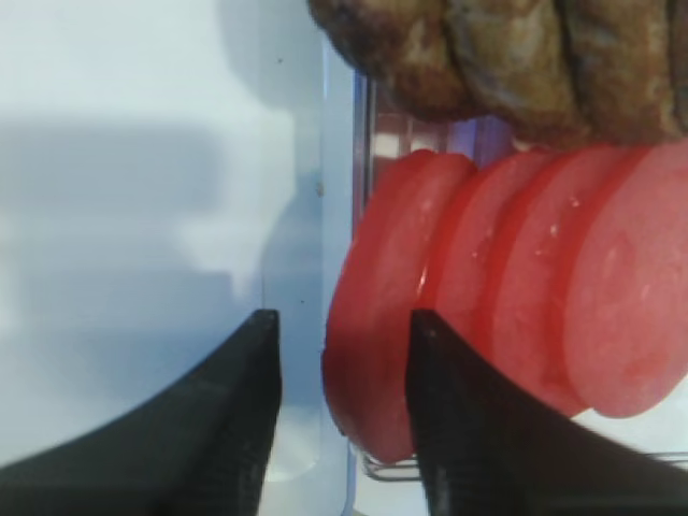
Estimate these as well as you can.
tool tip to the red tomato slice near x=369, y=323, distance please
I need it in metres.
Around 0.016 metres, I'd say.
